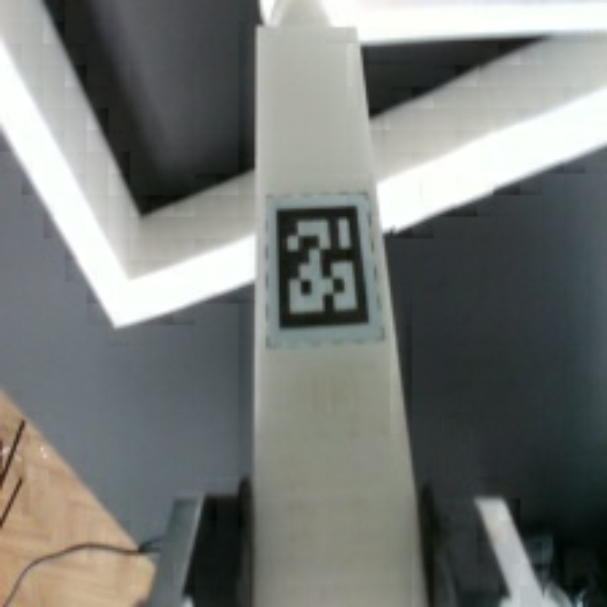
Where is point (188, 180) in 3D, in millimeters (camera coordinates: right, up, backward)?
(-71, 40, -256)

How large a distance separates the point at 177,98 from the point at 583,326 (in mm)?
301

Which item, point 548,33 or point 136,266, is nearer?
point 548,33

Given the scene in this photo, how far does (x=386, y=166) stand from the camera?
0.220m

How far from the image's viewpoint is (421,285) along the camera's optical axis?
0.300 m

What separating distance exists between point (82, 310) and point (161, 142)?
0.115m

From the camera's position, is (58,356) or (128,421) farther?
(128,421)

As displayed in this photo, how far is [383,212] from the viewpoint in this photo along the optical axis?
227 mm

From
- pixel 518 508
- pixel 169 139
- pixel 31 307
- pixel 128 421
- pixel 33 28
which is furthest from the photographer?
pixel 518 508

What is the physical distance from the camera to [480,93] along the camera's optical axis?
0.695ft

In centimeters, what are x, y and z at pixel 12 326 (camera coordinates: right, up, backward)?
(-21.7, -1.1, -31.4)

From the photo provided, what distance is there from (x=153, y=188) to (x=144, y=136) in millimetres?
22

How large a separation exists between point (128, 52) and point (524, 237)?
245mm

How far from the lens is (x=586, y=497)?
0.449m

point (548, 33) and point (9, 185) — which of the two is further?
point (9, 185)

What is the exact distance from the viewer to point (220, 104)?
0.765 ft

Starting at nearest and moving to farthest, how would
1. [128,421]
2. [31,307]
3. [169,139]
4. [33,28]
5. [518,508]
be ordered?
[33,28] < [169,139] < [31,307] < [128,421] < [518,508]

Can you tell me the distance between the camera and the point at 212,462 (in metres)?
0.408

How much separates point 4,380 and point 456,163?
1.153ft

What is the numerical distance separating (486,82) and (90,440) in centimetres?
35.8

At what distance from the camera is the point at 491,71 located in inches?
8.54

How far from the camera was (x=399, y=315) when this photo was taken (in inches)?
12.34

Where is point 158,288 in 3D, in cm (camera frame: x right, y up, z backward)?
(-8.8, 0.3, -25.3)
